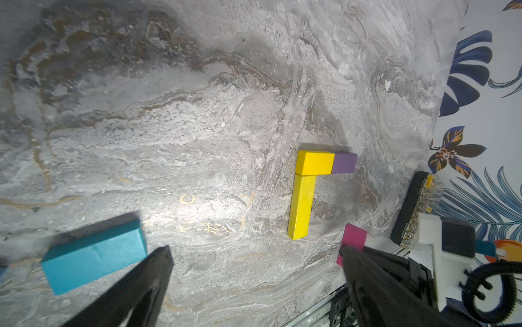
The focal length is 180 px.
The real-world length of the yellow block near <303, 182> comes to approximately 87 mm.
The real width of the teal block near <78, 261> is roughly 32 mm.
